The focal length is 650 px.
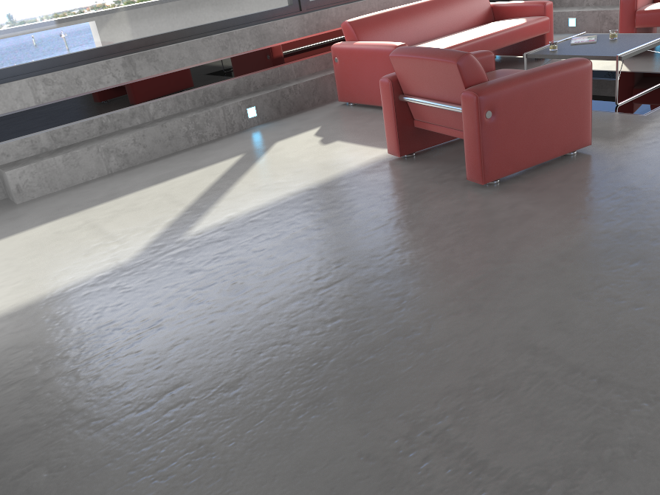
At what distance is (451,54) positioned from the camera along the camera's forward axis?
14.0ft

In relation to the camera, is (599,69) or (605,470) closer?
(605,470)

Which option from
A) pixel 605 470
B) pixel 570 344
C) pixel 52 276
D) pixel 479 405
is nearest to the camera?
pixel 605 470

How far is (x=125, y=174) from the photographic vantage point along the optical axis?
6073 millimetres

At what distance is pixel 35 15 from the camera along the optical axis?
19.3 feet

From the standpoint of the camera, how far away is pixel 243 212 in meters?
4.70

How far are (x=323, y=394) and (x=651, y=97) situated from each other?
15.2 feet

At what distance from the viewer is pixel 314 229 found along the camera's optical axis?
4.22 meters

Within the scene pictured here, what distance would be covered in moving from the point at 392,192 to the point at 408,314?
1646mm

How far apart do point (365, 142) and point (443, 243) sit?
2.30m

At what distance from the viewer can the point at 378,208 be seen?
14.3 ft

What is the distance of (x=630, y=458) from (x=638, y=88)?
16.0 feet

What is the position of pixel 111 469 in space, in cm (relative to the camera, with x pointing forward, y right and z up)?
(244, -81, -82)

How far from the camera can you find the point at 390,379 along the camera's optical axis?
2.68 m

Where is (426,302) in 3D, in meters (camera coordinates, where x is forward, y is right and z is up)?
(3.18, 0.47, -0.27)

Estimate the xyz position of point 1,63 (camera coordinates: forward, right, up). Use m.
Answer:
(5.80, -2.92, 1.64)

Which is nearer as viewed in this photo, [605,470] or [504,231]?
[605,470]

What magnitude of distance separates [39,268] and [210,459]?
249 cm

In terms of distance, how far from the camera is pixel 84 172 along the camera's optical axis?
6.03m

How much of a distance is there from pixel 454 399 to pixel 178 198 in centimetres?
332

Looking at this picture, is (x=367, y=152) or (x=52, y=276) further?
(x=367, y=152)

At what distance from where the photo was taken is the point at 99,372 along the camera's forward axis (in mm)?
3064

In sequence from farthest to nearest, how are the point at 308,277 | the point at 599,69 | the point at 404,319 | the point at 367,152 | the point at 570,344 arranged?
1. the point at 599,69
2. the point at 367,152
3. the point at 308,277
4. the point at 404,319
5. the point at 570,344
